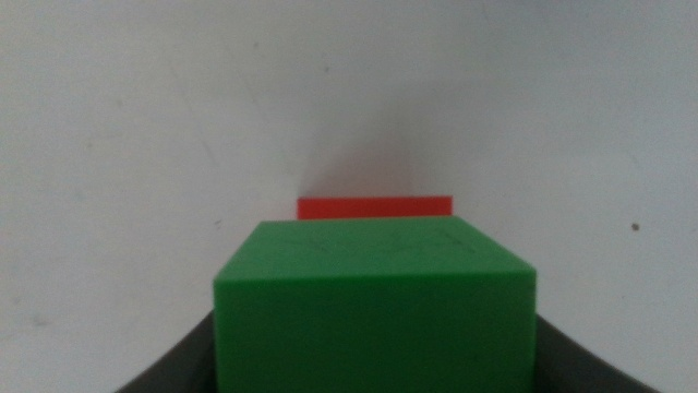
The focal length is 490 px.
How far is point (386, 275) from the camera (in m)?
0.094
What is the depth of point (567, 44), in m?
0.210
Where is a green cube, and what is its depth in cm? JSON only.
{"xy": [374, 305], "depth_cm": 9.4}
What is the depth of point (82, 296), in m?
0.192
